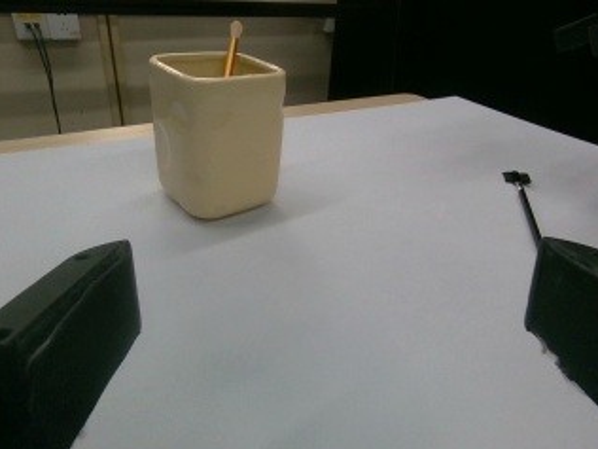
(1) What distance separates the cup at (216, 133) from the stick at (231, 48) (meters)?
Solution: 0.099
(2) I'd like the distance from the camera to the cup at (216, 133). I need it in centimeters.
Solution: 28.1
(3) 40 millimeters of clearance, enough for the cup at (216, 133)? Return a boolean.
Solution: False
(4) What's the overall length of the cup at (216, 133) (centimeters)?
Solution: 13.8
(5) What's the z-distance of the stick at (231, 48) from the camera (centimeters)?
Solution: 33.6
